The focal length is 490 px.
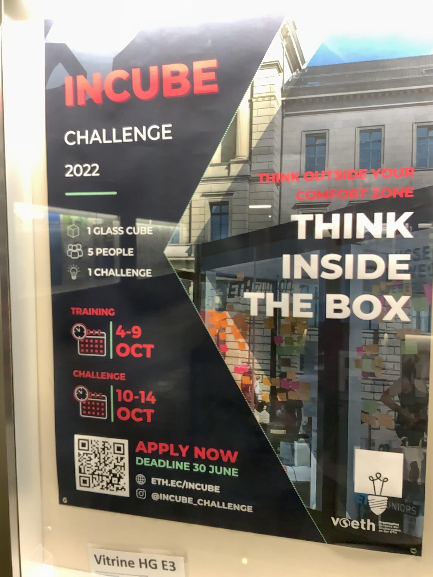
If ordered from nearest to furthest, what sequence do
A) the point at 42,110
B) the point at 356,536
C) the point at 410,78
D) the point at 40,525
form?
the point at 410,78 → the point at 356,536 → the point at 42,110 → the point at 40,525

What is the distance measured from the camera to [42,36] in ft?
3.67

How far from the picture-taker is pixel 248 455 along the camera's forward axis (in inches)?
42.1

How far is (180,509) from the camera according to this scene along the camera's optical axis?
112 cm

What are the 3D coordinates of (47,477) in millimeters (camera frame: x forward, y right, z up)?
(1213, -421, -490)

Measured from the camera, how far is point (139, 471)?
114 centimetres

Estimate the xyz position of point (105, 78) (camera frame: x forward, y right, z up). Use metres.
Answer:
(1.08, -0.24, 0.45)

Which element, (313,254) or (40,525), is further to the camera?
(40,525)

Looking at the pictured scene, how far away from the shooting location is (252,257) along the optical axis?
1.03m

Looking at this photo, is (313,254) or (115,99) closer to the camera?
(313,254)

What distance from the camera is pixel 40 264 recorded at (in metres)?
1.17

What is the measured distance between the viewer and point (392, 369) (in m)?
0.98

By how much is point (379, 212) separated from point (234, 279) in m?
0.32

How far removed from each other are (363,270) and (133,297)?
51 cm

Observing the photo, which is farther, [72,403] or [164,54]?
[72,403]

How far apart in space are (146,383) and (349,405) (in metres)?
0.45

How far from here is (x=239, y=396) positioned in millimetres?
1064

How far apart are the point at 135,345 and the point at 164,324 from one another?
0.09 meters

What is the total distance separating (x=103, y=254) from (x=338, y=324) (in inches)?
21.5

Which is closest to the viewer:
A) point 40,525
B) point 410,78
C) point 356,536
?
point 410,78

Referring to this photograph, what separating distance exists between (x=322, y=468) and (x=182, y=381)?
354 mm

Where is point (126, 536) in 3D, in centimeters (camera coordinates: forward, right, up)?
(117, -22, -62)

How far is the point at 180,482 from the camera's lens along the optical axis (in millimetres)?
1117
